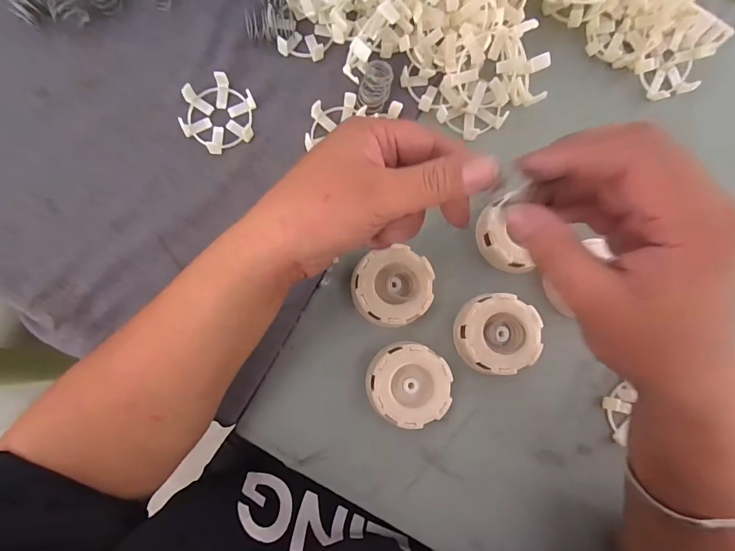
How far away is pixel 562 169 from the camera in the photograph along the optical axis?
19.5 cm

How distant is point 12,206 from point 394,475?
0.372 meters

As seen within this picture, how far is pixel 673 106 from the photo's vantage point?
0.360 meters

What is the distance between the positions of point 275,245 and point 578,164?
150 mm

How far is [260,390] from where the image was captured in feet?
0.963

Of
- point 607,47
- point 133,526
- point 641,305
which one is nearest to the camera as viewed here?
point 641,305

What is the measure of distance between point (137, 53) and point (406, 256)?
272 millimetres

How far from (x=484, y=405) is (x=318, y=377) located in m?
0.135

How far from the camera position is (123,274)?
11.23 inches

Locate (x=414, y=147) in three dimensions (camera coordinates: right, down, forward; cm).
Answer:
(2.5, -7.2, 22.3)

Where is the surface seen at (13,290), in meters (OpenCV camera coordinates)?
(-0.273, 0.012, 0.273)

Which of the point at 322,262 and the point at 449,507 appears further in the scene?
the point at 449,507

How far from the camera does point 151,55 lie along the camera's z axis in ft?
1.007

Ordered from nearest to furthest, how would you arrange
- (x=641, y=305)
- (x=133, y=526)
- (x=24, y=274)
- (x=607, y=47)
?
1. (x=641, y=305)
2. (x=133, y=526)
3. (x=24, y=274)
4. (x=607, y=47)

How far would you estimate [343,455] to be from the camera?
0.292m

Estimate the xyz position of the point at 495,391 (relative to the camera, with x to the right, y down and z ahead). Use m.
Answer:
(0.102, 0.094, 0.314)

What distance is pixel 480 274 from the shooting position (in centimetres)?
31.7

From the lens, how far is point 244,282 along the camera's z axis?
20.6 centimetres

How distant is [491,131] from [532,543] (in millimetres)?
331

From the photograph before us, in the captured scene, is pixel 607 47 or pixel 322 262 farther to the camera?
pixel 607 47

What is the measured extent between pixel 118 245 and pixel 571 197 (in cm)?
31.5

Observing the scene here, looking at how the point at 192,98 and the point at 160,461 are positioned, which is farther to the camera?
the point at 192,98

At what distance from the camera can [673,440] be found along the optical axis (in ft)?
0.652
